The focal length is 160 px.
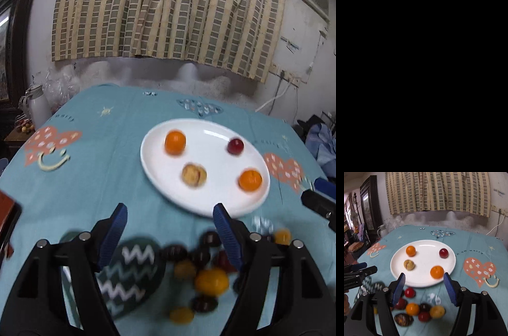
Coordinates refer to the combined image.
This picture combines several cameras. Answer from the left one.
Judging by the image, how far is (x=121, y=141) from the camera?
1.061 ft

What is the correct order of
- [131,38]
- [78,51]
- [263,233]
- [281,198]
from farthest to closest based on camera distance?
[78,51], [131,38], [281,198], [263,233]

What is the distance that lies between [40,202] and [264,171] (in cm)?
41.7

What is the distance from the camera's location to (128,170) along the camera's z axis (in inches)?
10.70

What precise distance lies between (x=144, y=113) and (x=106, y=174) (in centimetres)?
23.5

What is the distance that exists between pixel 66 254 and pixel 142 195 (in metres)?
0.18

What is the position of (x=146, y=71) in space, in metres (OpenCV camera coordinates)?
(-0.142, -0.629, 0.900)

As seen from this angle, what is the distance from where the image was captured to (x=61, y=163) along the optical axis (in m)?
0.25

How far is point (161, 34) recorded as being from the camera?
0.59 metres

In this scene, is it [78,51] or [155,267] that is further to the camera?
[78,51]

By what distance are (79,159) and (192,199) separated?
0.716 feet

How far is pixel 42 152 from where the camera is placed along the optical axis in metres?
0.26

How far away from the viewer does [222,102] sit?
0.55 m

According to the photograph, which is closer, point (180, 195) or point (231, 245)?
point (231, 245)

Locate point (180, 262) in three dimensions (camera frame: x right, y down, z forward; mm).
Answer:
(15, 113, 166)

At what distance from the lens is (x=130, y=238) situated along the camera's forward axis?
0.629 ft

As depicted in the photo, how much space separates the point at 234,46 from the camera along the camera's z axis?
0.68 metres
